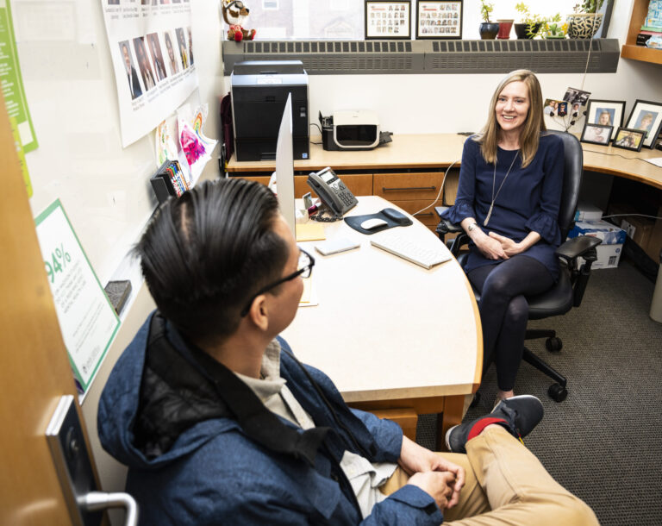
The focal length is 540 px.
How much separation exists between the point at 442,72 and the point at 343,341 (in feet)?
8.55

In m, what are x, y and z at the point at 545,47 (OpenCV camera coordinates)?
(1.36, -1.37, 3.41)

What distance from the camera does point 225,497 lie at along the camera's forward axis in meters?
0.72

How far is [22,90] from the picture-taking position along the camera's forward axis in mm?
866

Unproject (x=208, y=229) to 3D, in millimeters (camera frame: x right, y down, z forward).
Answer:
(-171, -46, 747)

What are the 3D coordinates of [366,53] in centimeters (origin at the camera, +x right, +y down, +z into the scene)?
(23, -132, 337)

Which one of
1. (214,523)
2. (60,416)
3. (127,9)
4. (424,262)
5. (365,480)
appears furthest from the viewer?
(424,262)

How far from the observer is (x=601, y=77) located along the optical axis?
3.49 metres

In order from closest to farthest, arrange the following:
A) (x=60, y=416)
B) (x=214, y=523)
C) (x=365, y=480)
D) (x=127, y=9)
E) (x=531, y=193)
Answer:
(x=60, y=416)
(x=214, y=523)
(x=365, y=480)
(x=127, y=9)
(x=531, y=193)

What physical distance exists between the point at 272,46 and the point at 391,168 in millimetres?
1158

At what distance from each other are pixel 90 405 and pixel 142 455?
0.34m

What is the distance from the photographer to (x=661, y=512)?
1756mm

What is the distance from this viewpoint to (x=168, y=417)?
75 centimetres

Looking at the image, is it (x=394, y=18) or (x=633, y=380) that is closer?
(x=633, y=380)

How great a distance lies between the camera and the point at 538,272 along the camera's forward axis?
83.4 inches

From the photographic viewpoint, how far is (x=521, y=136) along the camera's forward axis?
2318 mm

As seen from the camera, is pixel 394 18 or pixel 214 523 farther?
pixel 394 18

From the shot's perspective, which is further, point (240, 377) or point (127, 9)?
point (127, 9)

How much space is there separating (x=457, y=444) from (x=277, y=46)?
9.12ft

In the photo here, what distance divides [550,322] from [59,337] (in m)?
2.71

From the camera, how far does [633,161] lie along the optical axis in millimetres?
2977

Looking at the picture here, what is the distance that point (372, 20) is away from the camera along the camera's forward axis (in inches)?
134

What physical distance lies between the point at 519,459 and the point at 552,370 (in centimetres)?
117
